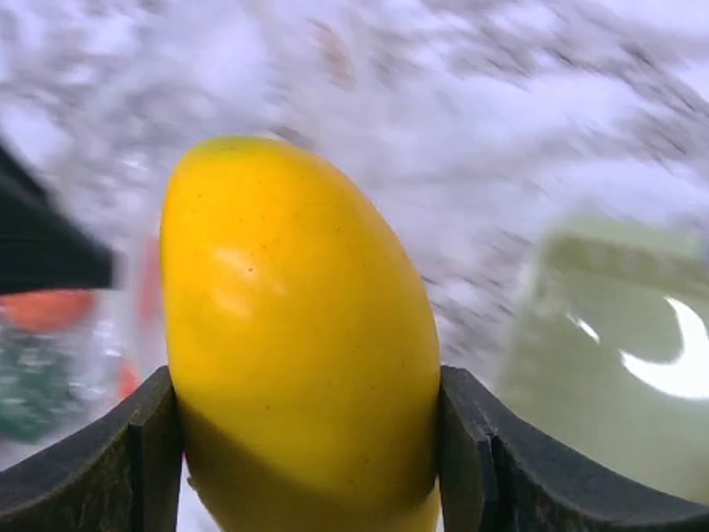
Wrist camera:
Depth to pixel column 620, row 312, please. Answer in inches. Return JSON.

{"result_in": 12.9}

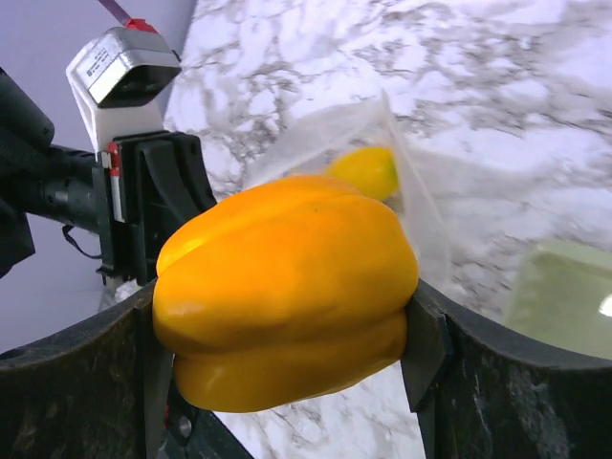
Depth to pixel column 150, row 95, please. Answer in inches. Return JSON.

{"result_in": 9.3}

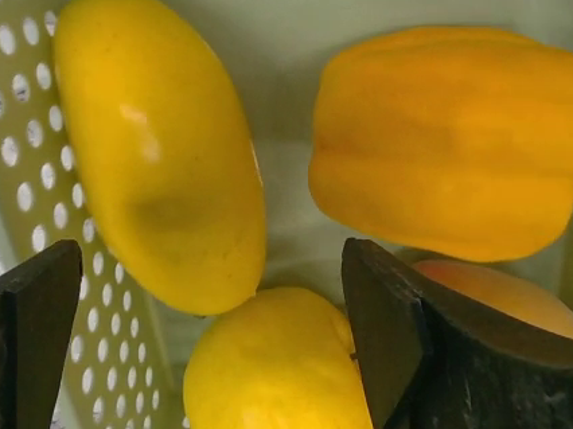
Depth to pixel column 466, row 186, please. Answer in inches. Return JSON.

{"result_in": 6.1}

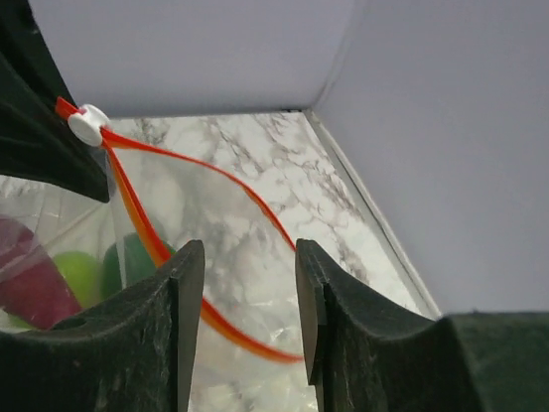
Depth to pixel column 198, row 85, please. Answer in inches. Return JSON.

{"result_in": 30.3}

